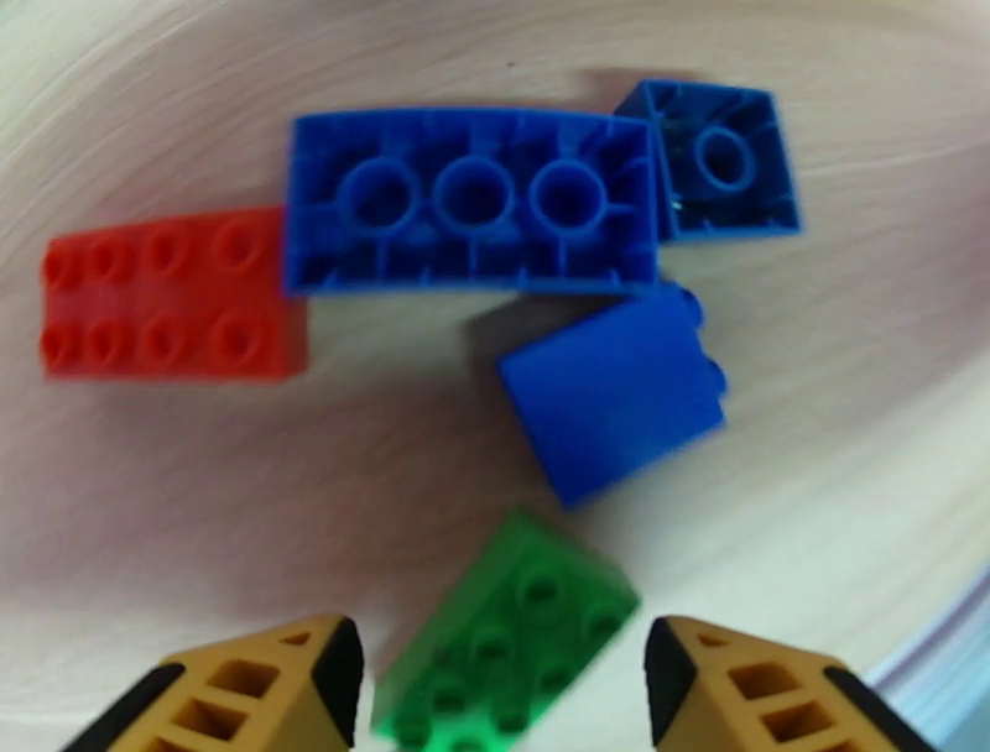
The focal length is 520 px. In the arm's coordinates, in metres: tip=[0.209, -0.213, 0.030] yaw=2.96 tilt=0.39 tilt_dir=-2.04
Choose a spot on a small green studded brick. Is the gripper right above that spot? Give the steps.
Small green studded brick: at (507, 637)
Spot straight below the gripper: (510, 636)
Error right in the picture ≈ 0.000 m
Error up in the picture ≈ 0.000 m
Picture right, in the arm's axes = (cos(yaw), sin(yaw)) = (cos(2.96), sin(2.96)) = (-0.984, 0.181)
Picture up, in the arm's axes = (-sin(yaw), cos(yaw)) = (-0.181, -0.984)
Move = error right × picture right + error up × picture up = 0.000 × (-0.984, 0.181) + 0.000 × (-0.181, -0.984) = (0.000, 0.000) m
Target = tip + move = (0.209, -0.213) + (0.000, 0.000) = (0.209, -0.213) m
Distance to move = √(0.000² + 0.000²) = 0.000 m
Lined up (within 0.02 m)? 0.000 < 0.02, so yes
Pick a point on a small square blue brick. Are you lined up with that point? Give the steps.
Small square blue brick: at (724, 161)
Spot straight below the gripper: (510, 636)
Error right in the picture ≈ 0.044 m
Error up in the picture ≈ 0.093 m
Picture right, in the arm's axes = (cos(yaw), sin(yaw)) = (cos(2.96), sin(2.96)) = (-0.984, 0.181)
Picture up, in the arm's axes = (-sin(yaw), cos(yaw)) = (-0.181, -0.984)
Move = error right × picture right + error up × picture up = 0.044 × (-0.984, 0.181) + 0.093 × (-0.181, -0.984) = (-0.060, -0.084) m
Target = tip + move = (0.209, -0.213) + (-0.060, -0.084) = (0.149, -0.297) m
Distance to move = √((-0.060)² + (-0.084)²) = 0.103 m
Lined up (within 0.02 m)? 0.103 ≥ 0.02, so no
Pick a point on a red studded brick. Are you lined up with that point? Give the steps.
Red studded brick: at (168, 297)
Spot straight below the gripper: (510, 636)
Error right in the picture ≈ -0.064 m
Error up in the picture ≈ 0.066 m
Picture right, in the arm's axes = (cos(yaw), sin(yaw)) = (cos(2.96), sin(2.96)) = (-0.984, 0.181)
Picture up, in the arm's axes = (-sin(yaw), cos(yaw)) = (-0.181, -0.984)
Move = error right × picture right + error up × picture up = -0.064 × (-0.984, 0.181) + 0.066 × (-0.181, -0.984) = (0.051, -0.077) m
Target = tip + move = (0.209, -0.213) + (0.051, -0.077) = (0.260, -0.290) m
Distance to move = √(0.051² + (-0.077)²) = 0.092 m
Lined up (within 0.02 m)? 0.092 ≥ 0.02, so no
